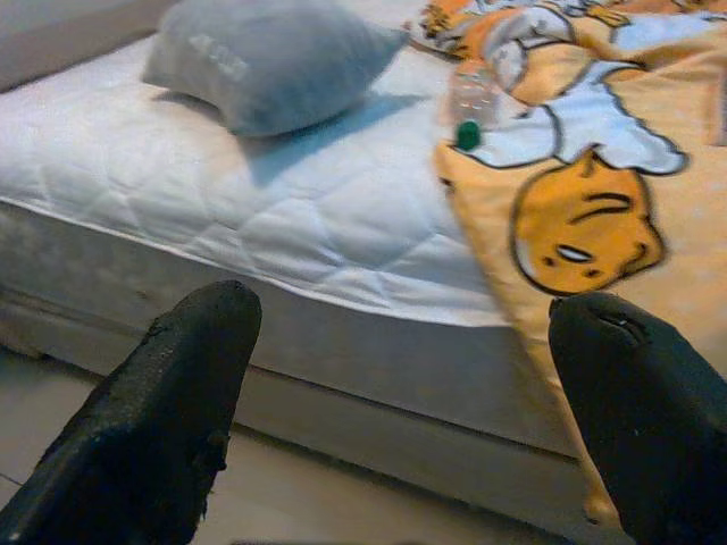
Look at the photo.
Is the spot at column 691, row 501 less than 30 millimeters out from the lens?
no
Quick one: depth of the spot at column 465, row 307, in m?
Estimated at 0.467 meters.
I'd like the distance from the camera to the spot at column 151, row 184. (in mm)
Its depth is about 625 millimeters.
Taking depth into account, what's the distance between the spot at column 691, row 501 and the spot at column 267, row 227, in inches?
About 20.6 inches apart.
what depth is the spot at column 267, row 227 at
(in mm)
Approximately 553 millimeters.
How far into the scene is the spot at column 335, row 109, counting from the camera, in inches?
It's roughly 23.2 inches from the lens.
